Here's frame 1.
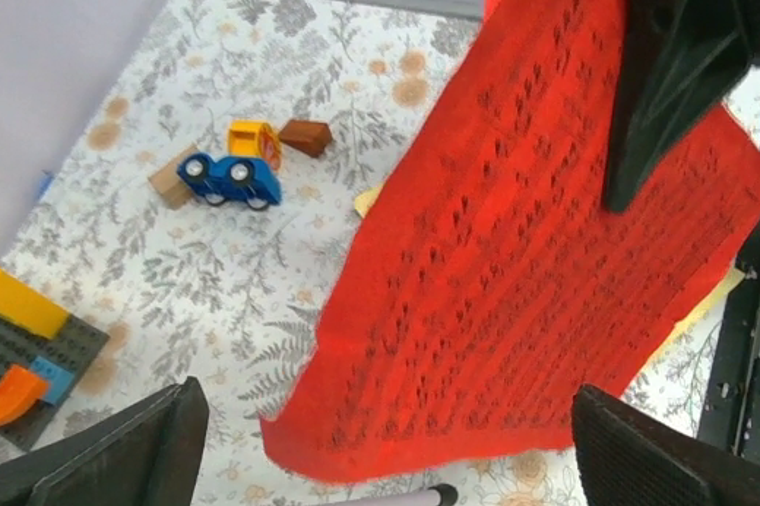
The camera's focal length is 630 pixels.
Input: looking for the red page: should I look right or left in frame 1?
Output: right
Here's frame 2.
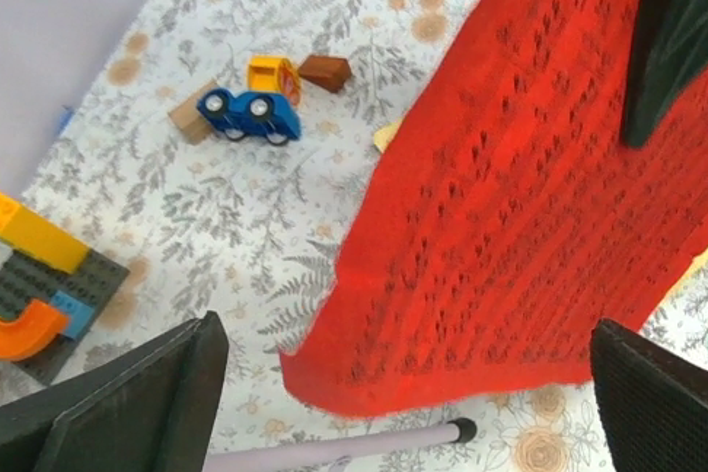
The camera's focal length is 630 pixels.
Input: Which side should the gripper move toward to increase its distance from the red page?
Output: left
